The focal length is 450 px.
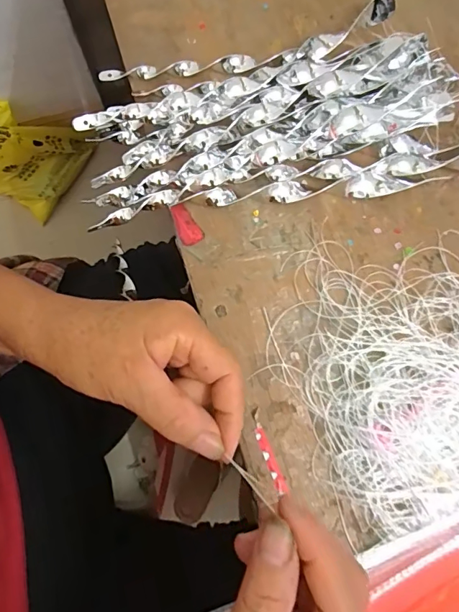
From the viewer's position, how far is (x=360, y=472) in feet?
1.14

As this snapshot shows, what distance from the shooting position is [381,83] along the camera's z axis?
350 millimetres

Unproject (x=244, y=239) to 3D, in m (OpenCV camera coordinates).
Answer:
(0.011, -0.056, 0.359)

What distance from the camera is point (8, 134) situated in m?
0.87

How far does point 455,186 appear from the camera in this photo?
383mm

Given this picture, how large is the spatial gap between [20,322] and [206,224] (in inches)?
6.40

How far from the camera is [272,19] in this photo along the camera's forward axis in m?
0.39

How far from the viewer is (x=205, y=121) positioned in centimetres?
33.2

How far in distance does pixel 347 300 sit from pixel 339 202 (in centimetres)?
8.0

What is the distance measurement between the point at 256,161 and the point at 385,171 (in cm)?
10.5

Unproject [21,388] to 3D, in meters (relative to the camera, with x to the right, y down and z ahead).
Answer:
(-0.233, 0.084, 0.522)

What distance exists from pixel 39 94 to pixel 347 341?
848mm

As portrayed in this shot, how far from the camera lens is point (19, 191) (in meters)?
1.02

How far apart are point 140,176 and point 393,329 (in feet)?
0.73

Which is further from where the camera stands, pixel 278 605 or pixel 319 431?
pixel 319 431

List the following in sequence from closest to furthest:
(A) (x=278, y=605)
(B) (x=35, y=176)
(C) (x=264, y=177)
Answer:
(A) (x=278, y=605) → (C) (x=264, y=177) → (B) (x=35, y=176)

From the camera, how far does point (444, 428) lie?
348 millimetres

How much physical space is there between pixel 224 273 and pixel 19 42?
0.69 meters

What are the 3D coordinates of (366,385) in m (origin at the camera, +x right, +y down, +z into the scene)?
(0.095, 0.049, 0.351)

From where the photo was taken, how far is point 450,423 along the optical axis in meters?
0.35

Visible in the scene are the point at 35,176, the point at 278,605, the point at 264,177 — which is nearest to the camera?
the point at 278,605

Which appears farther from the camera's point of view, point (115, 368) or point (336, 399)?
point (336, 399)
